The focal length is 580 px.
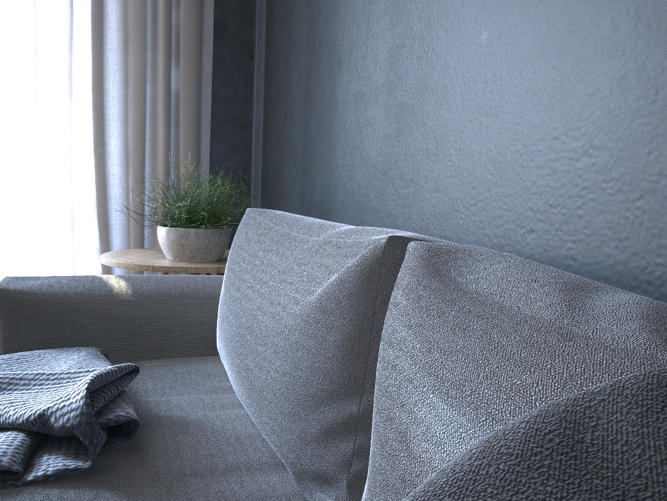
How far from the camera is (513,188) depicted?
939mm

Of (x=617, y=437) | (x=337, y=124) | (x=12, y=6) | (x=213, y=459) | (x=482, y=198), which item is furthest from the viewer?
(x=12, y=6)

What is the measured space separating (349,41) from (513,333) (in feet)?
4.51

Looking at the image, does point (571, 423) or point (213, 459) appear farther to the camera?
point (213, 459)

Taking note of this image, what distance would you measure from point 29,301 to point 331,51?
3.63 ft

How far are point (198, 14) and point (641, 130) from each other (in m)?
2.24

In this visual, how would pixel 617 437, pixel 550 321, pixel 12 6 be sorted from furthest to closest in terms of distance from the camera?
1. pixel 12 6
2. pixel 550 321
3. pixel 617 437

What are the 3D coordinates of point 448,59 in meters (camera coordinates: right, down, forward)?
(0.23, -0.39, 1.13)

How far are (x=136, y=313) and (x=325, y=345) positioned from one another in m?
0.84

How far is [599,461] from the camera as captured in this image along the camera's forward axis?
0.85 ft

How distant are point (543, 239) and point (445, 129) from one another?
363 mm

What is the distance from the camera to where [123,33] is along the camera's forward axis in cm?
246

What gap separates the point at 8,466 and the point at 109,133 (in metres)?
1.90

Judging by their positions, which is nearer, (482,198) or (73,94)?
(482,198)

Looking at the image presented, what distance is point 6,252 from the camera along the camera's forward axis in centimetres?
236

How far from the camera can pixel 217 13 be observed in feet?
8.97

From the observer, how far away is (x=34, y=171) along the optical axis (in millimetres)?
2399

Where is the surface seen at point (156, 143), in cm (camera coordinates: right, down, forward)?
(-78, -51, 253)

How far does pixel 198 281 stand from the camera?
1557 millimetres

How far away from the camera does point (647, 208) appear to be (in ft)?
2.29

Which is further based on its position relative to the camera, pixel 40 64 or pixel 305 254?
pixel 40 64

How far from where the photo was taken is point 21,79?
2.35 m

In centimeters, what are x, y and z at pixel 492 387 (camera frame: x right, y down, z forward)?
(11, 9, 40)
